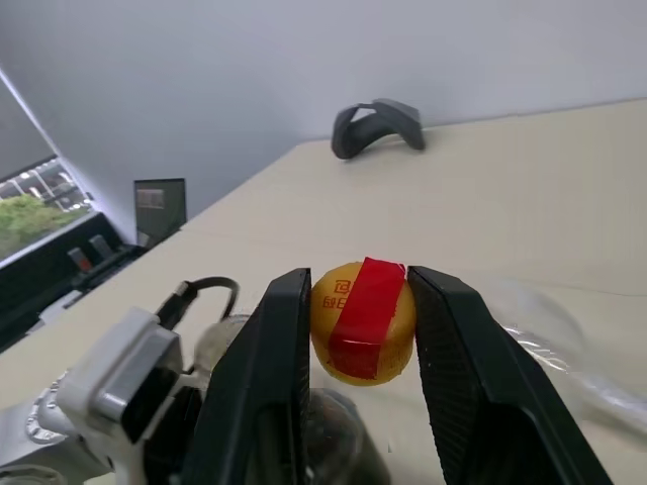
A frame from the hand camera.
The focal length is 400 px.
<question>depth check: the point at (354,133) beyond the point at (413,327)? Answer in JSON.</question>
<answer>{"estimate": true}</answer>
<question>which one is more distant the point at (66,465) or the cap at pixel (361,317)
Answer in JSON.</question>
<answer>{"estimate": "point at (66,465)"}</answer>
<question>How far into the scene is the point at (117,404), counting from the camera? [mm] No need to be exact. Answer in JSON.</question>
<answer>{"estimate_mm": 156}</answer>
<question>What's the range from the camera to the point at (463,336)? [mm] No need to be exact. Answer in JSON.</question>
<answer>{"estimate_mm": 67}</answer>
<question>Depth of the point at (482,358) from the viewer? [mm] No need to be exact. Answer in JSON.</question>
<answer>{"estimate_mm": 63}</answer>
